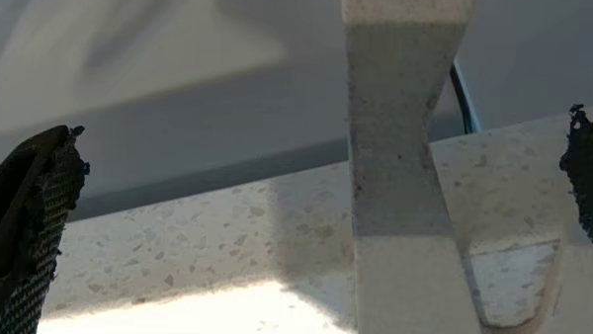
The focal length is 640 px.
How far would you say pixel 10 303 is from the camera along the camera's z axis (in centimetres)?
8.5

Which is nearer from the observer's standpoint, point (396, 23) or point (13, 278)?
point (13, 278)

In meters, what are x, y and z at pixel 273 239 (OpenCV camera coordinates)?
(-0.007, 0.021, 0.183)

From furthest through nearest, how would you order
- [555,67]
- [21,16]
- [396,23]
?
[21,16] → [555,67] → [396,23]

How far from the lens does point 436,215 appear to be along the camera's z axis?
14.7cm

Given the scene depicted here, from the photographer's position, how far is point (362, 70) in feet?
0.389

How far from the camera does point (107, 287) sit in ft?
0.611

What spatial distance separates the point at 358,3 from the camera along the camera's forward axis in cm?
10.9

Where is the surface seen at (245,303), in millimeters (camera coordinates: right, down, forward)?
(-15, 38, 178)

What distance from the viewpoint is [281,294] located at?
176 mm

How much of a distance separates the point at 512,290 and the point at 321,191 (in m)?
0.059

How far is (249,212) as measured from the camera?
19.3 cm

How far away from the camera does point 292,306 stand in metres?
0.179

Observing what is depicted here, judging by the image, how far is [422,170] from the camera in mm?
137

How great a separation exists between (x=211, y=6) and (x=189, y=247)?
0.641ft

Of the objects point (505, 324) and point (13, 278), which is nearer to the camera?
point (13, 278)

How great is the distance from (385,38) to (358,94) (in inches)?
0.50

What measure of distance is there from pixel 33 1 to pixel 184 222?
0.986 feet

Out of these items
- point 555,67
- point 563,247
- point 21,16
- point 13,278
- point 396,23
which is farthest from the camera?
point 21,16

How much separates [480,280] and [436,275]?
0.043 feet

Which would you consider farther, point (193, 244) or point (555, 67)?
point (555, 67)

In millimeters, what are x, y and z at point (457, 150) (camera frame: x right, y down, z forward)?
(43, -4, 177)

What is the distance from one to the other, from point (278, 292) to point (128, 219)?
60mm
